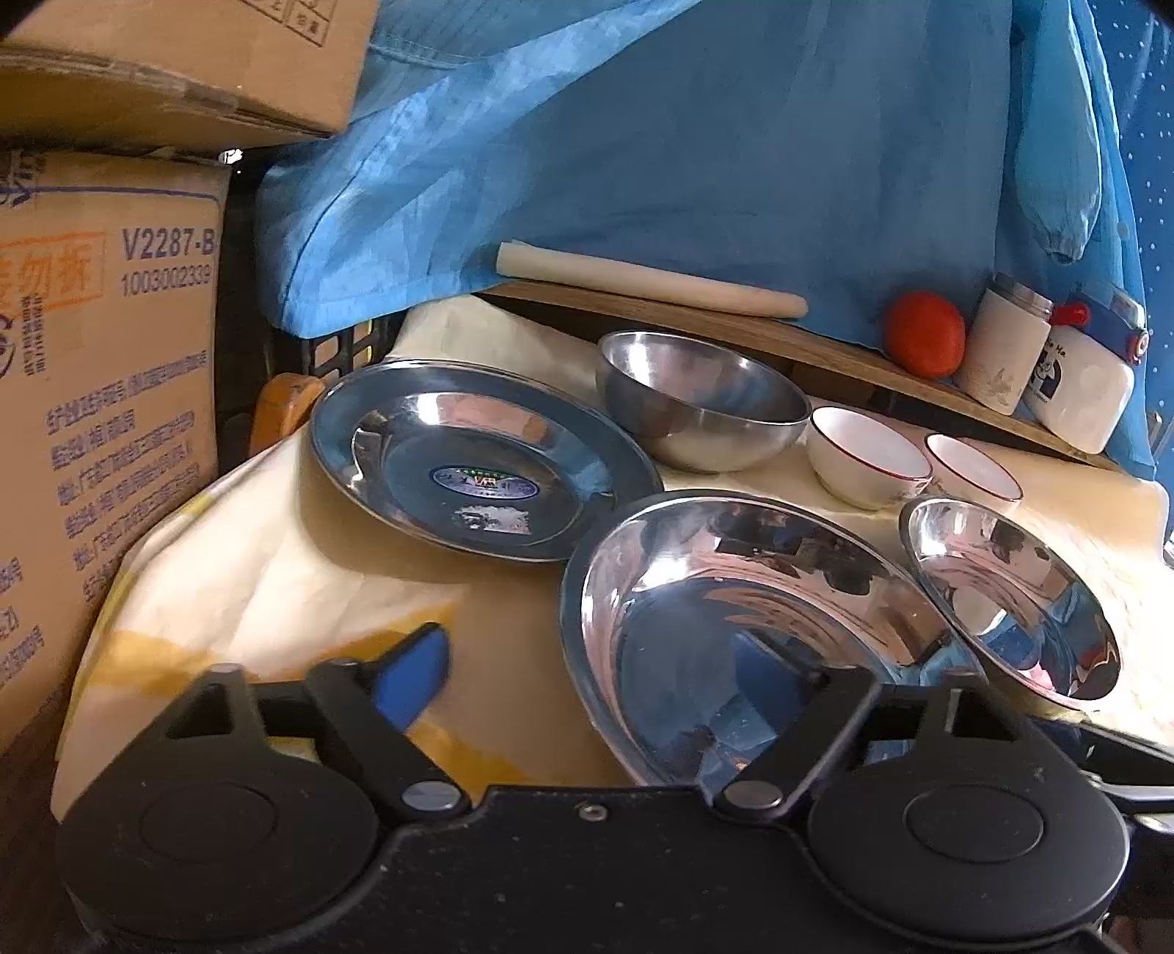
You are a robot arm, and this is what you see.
| further back: the orange ball at (922, 335) or the flat steel plate at (478, 470) | The orange ball. |
| estimated depth of the rolling pin at (646, 279) | 34.2 centimeters. |
| which nearer the steel bowl at (698, 410) vs the blue cloth at (660, 147) | The steel bowl. |
| the steel bowl at (698, 410) est. width | 11.0 centimeters. |
